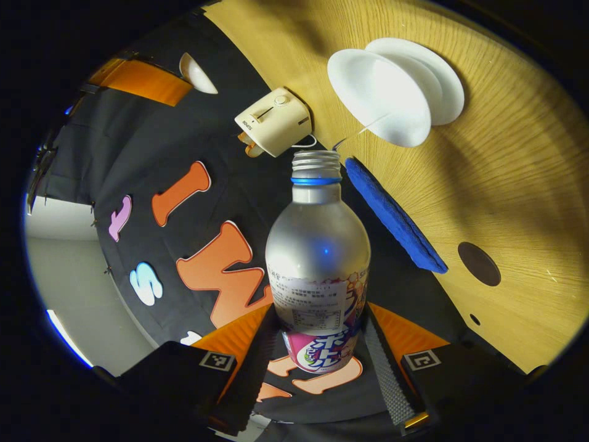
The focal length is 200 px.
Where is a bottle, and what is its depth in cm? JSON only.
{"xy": [318, 259], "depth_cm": 9.1}
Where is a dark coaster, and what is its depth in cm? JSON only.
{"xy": [479, 263], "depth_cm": 21.0}
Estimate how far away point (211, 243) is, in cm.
54.2
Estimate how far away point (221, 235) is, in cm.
54.2
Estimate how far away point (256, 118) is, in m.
0.35
